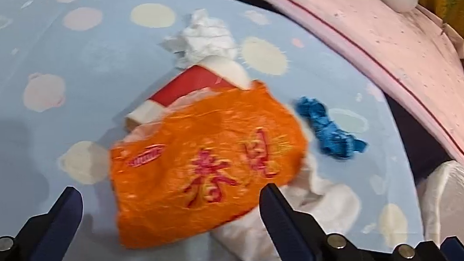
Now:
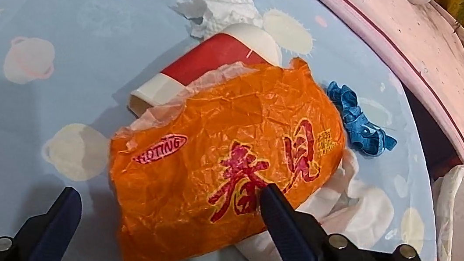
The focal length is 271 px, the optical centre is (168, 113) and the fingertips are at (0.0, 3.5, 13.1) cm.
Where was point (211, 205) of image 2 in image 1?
[185, 195]
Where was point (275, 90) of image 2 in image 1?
[233, 107]
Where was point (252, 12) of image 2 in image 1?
[229, 43]
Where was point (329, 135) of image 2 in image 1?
[285, 140]
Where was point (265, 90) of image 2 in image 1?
[225, 108]
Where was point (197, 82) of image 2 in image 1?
[173, 104]
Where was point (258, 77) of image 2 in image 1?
[220, 98]
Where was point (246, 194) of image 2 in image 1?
[214, 187]
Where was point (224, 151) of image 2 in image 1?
[193, 154]
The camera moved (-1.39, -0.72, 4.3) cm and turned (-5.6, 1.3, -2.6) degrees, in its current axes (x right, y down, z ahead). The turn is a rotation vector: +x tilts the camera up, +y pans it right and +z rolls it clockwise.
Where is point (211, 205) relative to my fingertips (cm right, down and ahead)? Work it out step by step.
Match in image 1: (185, 195)
Lens distortion: small
With the camera's turn undone = (185, 195) rotated by (5.6, -1.3, 2.6) degrees = (175, 167)
Disparity in y = 167 - 205 = -38 px
Pixels from centre = 167 - 113 = 54 px
Depth = (focal length * move down - pixels from centre * move ahead) / disparity = (271 * (-0.72) - 54 * 4.3) / (-38) = (-195.12 - 232.2) / (-38) = -427.32 / (-38) = 11.2 cm
Right of the camera ~ 1.9 cm
Down from the camera ~ 4.0 cm
Offset = (right, down, depth) - fingertips = (1.9, 4.0, 11.2) - (0.0, 3.5, 13.1) = (1.9, 0.5, -1.9) cm
Between the fingers? yes
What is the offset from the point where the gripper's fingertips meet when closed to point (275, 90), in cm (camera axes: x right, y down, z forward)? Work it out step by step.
Match in image 1: (233, 107)
Lens distortion: too large to triangulate
Depth by eye ~ 12.2 cm
Right of the camera ~ 5.1 cm
Down from the camera ~ -1.1 cm
Offset = (right, down, depth) - fingertips = (5.1, -1.1, 12.2) - (0.0, 3.5, 13.1) = (5.1, -4.6, -0.9) cm
Between the fingers? no
